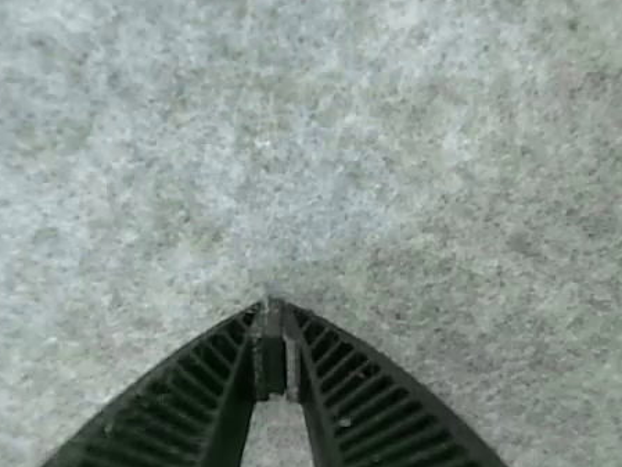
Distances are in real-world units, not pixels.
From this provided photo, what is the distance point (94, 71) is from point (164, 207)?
26 mm

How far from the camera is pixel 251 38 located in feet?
0.355

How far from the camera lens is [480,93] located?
0.113 m

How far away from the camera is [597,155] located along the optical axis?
0.117 meters

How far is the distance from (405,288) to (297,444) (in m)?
0.038

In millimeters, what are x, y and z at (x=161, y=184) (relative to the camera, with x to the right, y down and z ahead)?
(-27, -9, 113)

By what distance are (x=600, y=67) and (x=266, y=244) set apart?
6.8 cm

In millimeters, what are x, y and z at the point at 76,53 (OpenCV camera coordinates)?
(-40, -31, 107)

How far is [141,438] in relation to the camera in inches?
3.53

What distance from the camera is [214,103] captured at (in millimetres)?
110

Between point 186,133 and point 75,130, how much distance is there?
19 mm

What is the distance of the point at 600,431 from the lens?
13.0 cm

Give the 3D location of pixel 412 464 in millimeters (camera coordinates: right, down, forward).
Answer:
(13, 31, 85)

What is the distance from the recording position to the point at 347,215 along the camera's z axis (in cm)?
11.6

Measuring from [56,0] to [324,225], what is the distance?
6.0cm

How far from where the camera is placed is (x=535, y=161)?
0.381 ft

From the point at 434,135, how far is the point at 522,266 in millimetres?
31

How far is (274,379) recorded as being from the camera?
0.113 metres
